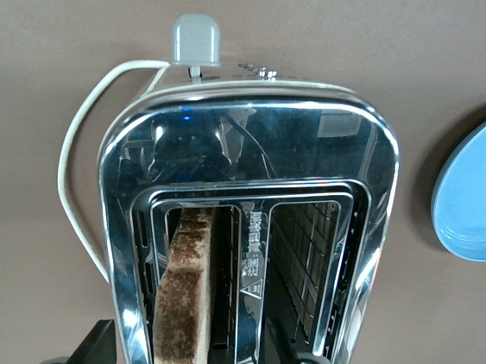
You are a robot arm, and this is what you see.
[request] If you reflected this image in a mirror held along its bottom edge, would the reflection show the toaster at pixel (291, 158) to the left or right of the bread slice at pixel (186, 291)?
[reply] right
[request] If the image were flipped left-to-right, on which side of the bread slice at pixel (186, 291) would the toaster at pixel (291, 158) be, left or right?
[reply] left
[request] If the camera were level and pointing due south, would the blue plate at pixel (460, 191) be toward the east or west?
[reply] west
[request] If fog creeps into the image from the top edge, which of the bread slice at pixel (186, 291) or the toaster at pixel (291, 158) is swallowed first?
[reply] the toaster
